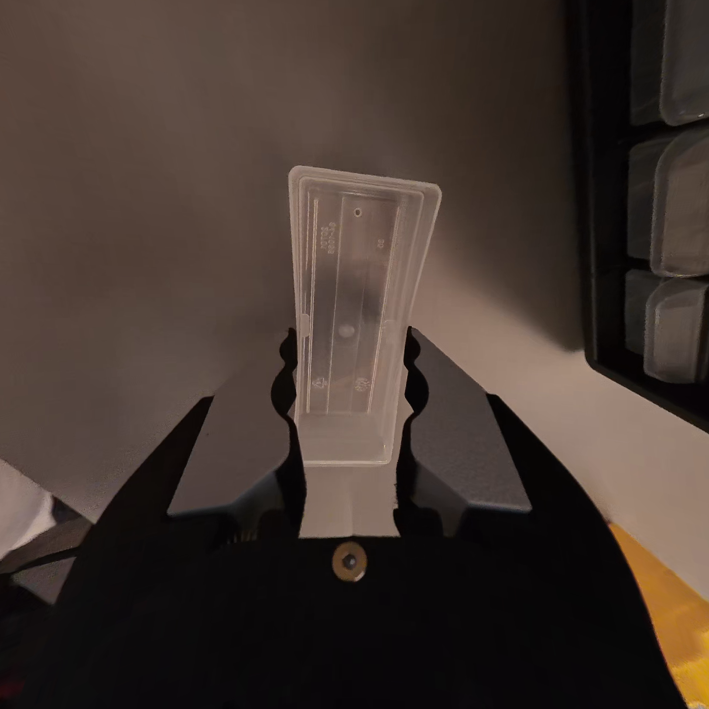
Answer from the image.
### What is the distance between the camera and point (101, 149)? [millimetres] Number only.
125

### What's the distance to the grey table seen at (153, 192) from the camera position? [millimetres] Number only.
134

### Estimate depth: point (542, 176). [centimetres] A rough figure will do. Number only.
16

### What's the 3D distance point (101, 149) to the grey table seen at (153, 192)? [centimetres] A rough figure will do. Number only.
2

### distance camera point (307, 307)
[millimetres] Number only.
156

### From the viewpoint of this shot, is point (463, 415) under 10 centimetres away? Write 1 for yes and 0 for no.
1

